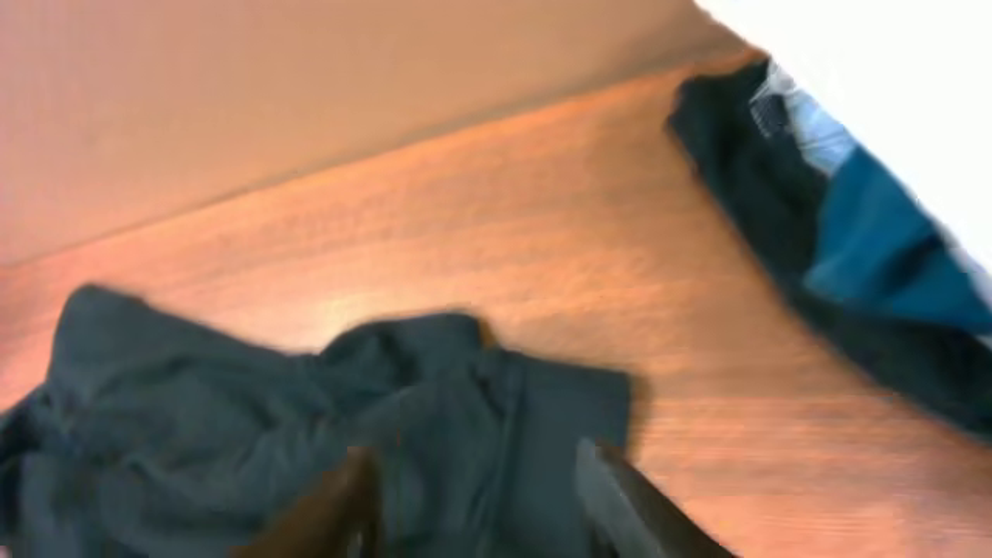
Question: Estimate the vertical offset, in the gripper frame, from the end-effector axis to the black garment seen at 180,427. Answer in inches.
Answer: 8.0 down

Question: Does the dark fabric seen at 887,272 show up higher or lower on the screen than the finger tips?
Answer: higher

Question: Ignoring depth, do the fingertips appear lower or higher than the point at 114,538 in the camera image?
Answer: higher

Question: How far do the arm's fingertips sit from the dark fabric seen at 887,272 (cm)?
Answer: 17.1

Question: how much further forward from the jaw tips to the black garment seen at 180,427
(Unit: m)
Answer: 0.239

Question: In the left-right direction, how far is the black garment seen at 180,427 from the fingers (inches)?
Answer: 9.8 to the left

